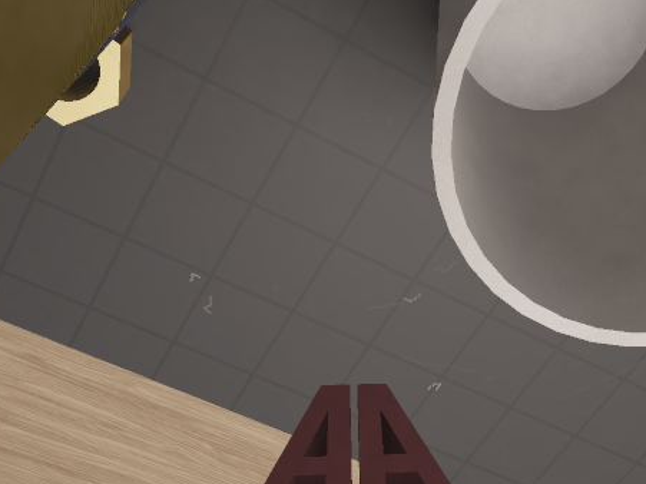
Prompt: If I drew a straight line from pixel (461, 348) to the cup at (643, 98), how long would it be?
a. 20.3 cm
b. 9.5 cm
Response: b. 9.5 cm

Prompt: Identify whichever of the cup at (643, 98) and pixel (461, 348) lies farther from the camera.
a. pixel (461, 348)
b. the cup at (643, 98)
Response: a. pixel (461, 348)

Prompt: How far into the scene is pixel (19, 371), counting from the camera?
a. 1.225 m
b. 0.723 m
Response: a. 1.225 m

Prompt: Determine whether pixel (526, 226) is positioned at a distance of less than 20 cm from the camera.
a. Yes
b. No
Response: a. Yes

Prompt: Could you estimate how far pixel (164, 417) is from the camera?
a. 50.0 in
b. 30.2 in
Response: a. 50.0 in

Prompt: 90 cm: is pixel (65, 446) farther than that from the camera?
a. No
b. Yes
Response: b. Yes

